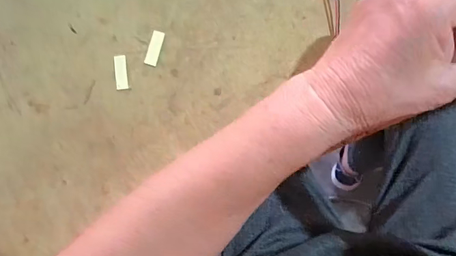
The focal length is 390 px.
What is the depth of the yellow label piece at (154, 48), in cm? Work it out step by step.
Edges: (159, 31), (149, 66)
True span ≈ 2.9 cm
Span in pixels = √((159 - 149)² + (66 - 31)²) = 36 px
Distance from the camera = focal length · true span / span in pixels = 390 · 2.9 / 36 = 31.4 cm
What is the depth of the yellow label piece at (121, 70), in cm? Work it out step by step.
Edges: (119, 55), (123, 90)
True span ≈ 2.9 cm
Span in pixels = √((123 - 119)² + (90 - 55)²) = 35 px
Distance from the camera = focal length · true span / span in pixels = 390 · 2.9 / 35 = 32.3 cm
